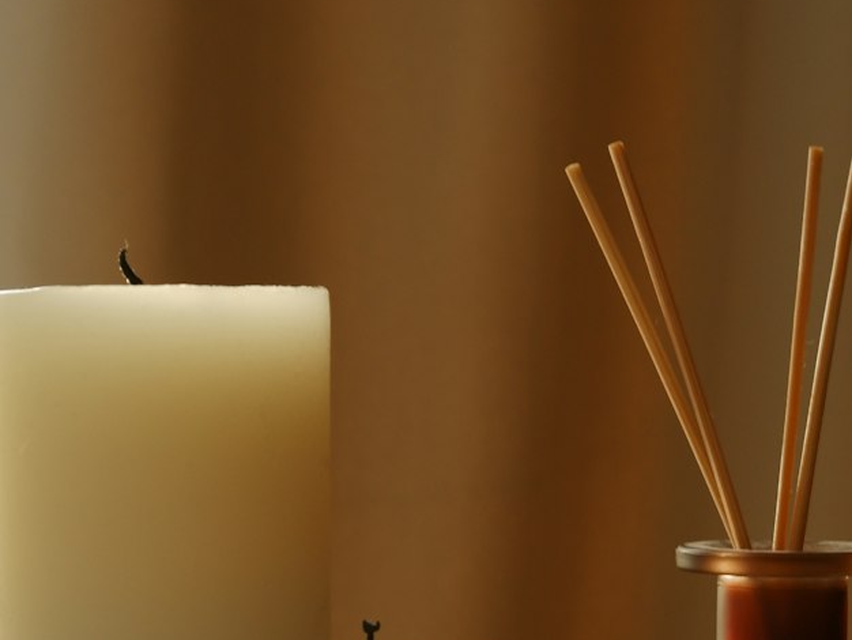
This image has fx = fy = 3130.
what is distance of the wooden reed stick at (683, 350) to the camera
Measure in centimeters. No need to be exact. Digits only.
65
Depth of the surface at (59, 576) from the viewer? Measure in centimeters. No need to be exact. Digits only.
58
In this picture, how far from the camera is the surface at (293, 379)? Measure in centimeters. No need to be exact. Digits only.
60
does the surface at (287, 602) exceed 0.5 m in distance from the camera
Yep
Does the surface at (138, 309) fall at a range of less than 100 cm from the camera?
Yep
